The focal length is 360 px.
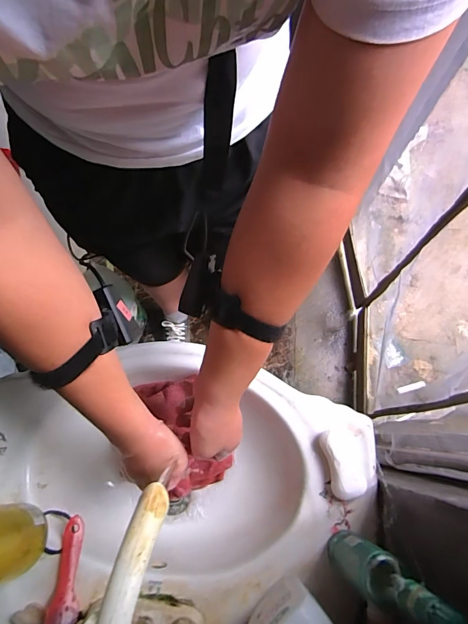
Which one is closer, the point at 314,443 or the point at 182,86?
the point at 182,86

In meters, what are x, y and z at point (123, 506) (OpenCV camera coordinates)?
(-0.177, 0.311, 0.578)

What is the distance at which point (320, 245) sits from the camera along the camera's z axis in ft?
1.00

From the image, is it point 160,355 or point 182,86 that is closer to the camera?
point 182,86

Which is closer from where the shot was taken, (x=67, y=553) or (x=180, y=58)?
(x=180, y=58)

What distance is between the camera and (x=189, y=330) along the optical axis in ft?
4.13

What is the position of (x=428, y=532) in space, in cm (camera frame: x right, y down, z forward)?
(20.3, 23.0, 37.6)

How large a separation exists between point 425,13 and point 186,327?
109.6cm

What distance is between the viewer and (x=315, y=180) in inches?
10.96

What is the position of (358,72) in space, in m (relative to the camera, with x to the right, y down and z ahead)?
(0.075, -0.145, 0.219)

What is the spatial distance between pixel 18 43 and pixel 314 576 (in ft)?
1.98

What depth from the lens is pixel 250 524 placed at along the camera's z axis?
53.9 cm

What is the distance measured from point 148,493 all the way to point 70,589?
0.885 ft

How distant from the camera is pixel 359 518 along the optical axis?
0.49 metres

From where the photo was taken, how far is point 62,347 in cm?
31.8

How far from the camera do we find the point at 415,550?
1.266 feet

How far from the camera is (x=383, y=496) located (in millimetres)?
494

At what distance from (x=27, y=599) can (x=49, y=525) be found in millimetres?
82

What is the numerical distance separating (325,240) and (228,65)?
7.93 inches

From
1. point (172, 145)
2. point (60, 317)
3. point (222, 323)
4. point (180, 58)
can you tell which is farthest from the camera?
point (172, 145)

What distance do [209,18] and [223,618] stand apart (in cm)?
59.5

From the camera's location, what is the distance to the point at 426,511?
0.39 m

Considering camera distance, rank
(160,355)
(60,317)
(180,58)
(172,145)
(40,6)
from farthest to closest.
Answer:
1. (160,355)
2. (172,145)
3. (60,317)
4. (180,58)
5. (40,6)
